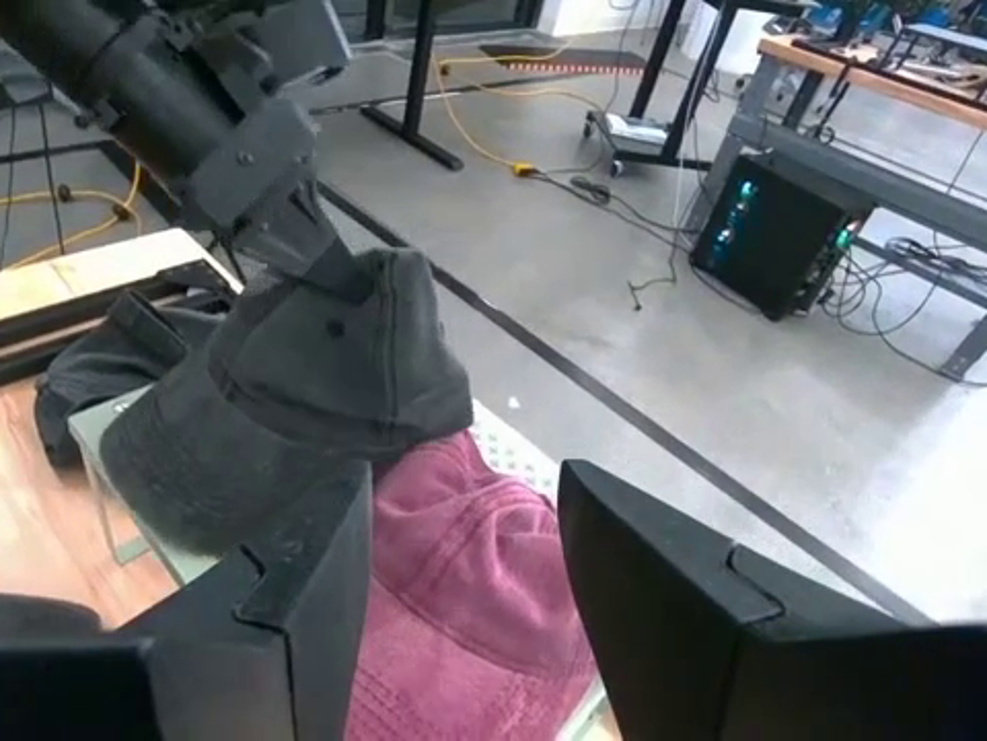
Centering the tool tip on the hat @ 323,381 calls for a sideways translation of 57 mm left.
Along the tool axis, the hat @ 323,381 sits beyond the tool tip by 227 mm.
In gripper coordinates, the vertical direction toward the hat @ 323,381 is down.
